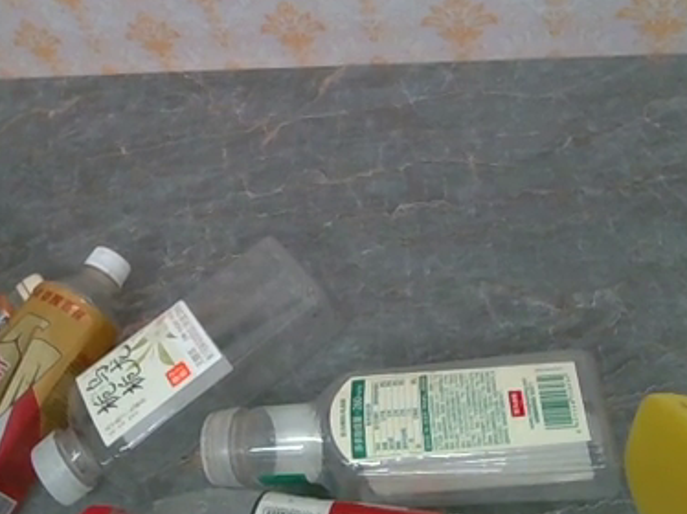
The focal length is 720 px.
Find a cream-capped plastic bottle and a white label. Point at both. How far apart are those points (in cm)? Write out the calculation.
Cream-capped plastic bottle: at (506, 428), depth ≈ 32.4 cm
White label: at (171, 360), depth ≈ 41.9 cm
Offset across the image ≈ 16.4 cm
Depth offset = 41.9 - 32.4 = 9.5 cm
Distance = √(offset across the image² + depth offset²) = √(16.4² + 9.5²) = 19.0 cm
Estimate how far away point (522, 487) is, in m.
0.329
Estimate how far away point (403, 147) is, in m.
0.544
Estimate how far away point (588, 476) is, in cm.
32.0
